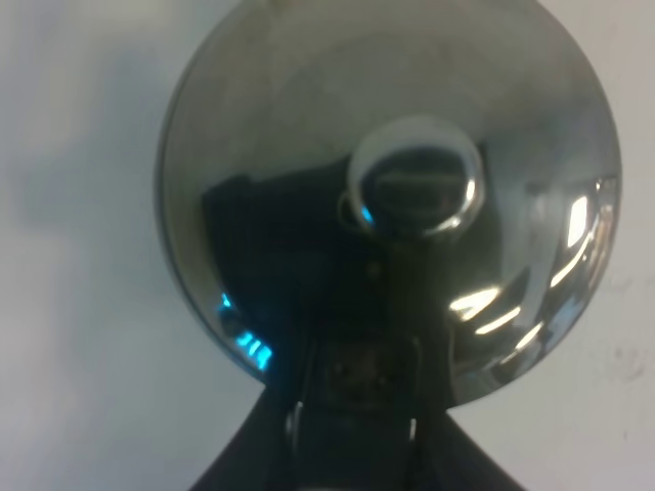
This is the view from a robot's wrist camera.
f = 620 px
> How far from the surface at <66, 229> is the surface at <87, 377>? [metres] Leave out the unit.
0.055
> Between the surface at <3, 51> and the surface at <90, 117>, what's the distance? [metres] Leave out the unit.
0.039
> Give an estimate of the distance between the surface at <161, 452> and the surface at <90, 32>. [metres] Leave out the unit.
0.155
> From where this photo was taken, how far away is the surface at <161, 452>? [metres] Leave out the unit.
0.233
